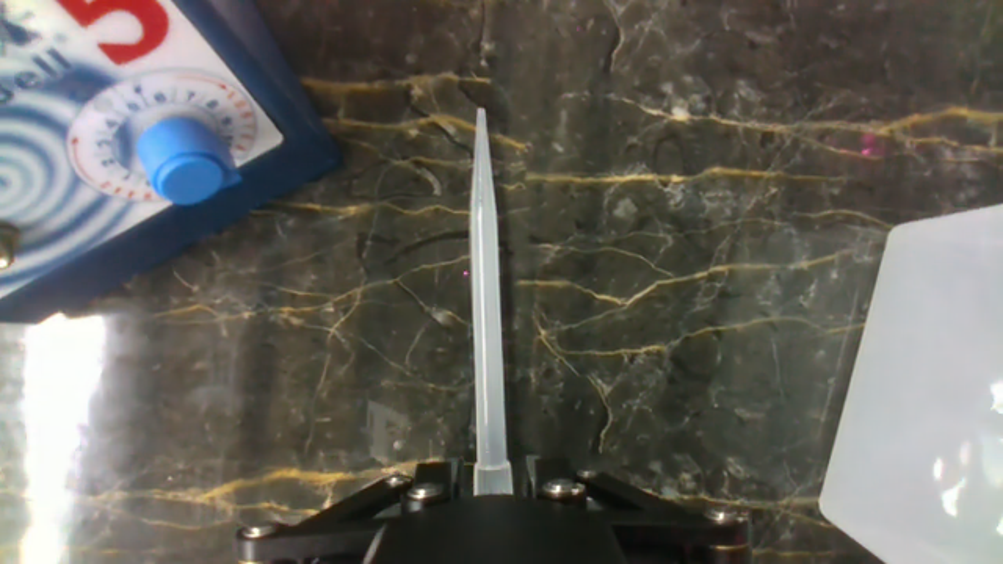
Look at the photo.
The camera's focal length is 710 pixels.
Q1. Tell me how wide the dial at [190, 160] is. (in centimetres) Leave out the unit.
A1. 2.2

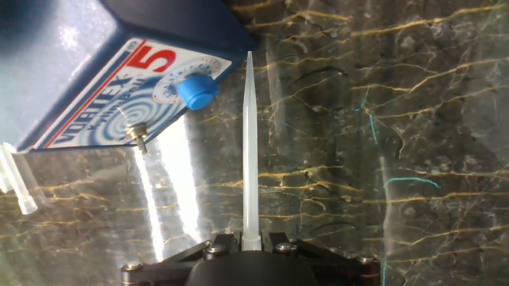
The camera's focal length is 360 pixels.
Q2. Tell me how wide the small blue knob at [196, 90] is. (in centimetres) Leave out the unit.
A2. 2.5

